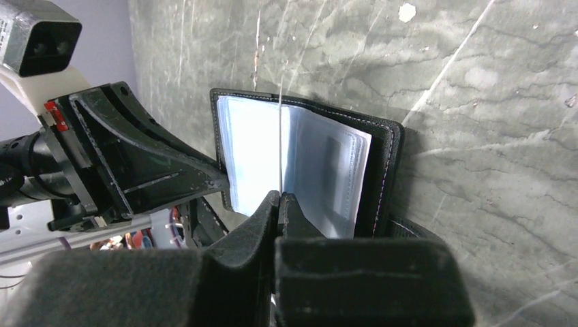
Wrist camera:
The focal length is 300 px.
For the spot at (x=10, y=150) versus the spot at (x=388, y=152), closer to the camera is the spot at (x=388, y=152).
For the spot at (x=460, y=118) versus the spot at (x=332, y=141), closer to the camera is the spot at (x=460, y=118).
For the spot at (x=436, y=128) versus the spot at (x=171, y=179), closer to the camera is the spot at (x=436, y=128).
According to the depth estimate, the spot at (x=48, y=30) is seven inches from the camera.
